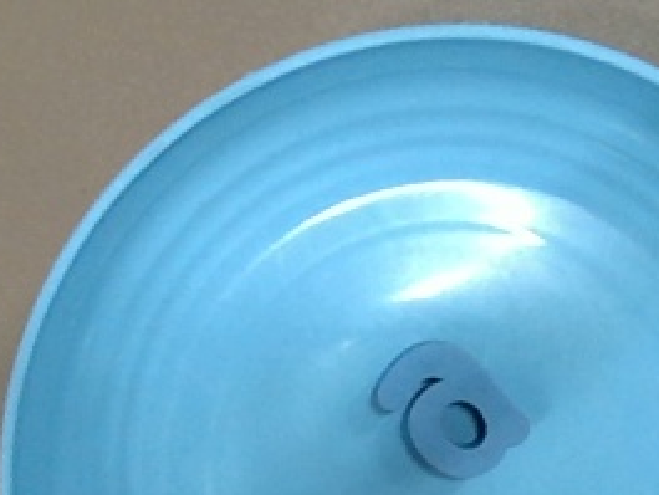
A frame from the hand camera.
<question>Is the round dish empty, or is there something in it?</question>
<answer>Something is in it</answer>
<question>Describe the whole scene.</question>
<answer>A shiny light blue round dish with faint ridges sits on a plain brownish-grey surface, partly cut off by the edges of the photo. Inside it lies a grey-blue piece shaped like a letter "a". Bright light reflects off the inside of the dish.</answer>
<question>Depth of the point at 187,468 from the viewer? Tell me briefly.</question>
<answer>Somewhere near 22.3 centimetres.</answer>
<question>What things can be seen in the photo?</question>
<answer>A blue letter-shaped piece, a light blue round dish, and a brownish-grey surface</answer>
